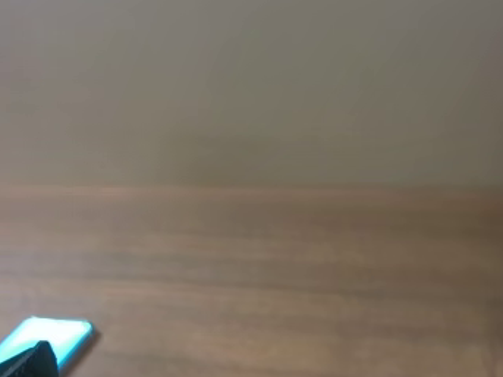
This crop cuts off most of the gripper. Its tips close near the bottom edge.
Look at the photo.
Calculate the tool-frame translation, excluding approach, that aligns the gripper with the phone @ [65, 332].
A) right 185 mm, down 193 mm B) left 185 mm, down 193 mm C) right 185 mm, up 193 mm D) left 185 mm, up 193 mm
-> B) left 185 mm, down 193 mm
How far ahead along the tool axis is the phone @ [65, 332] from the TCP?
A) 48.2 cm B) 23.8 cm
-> B) 23.8 cm
